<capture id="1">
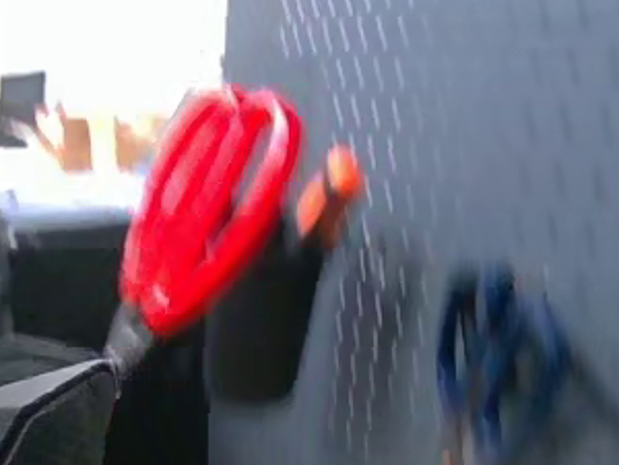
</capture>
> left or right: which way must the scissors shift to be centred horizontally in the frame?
right
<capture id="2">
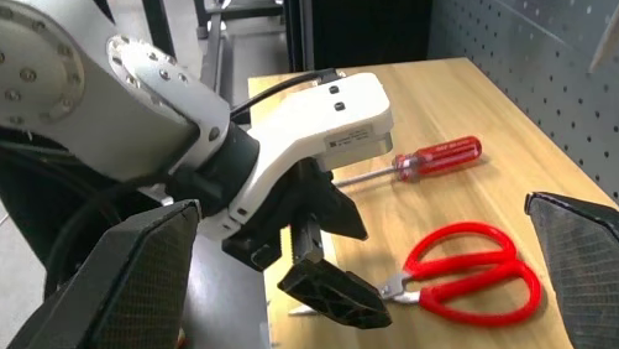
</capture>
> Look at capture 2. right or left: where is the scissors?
right
